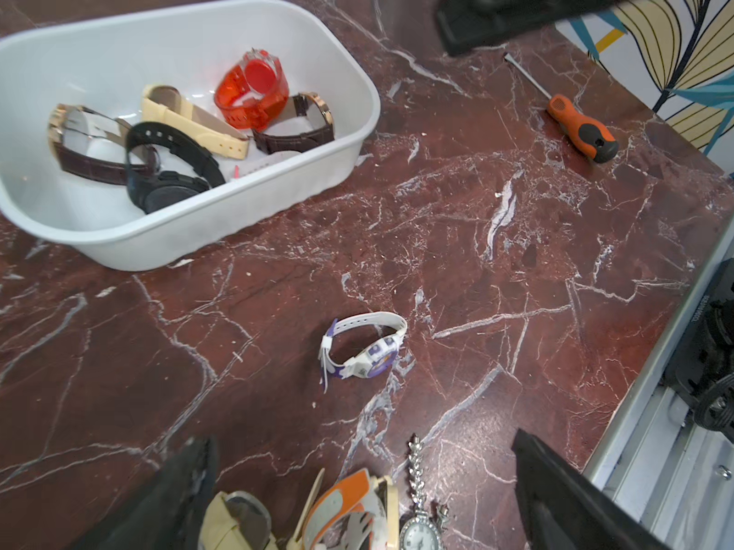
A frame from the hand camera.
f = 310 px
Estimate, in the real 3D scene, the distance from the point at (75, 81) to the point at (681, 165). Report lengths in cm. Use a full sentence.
The distance of the point at (75, 81) from the point at (681, 165) is about 67.4cm.
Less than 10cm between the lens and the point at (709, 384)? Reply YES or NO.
NO
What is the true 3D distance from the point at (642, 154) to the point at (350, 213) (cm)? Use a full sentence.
distance from the point at (642, 154) to the point at (350, 213) is roughly 41.9cm
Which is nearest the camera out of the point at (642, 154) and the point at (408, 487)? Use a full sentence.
Checking the point at (642, 154) against the point at (408, 487), the one with less depth is the point at (408, 487).
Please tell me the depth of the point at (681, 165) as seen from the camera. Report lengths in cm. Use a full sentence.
The depth of the point at (681, 165) is 42.3cm.
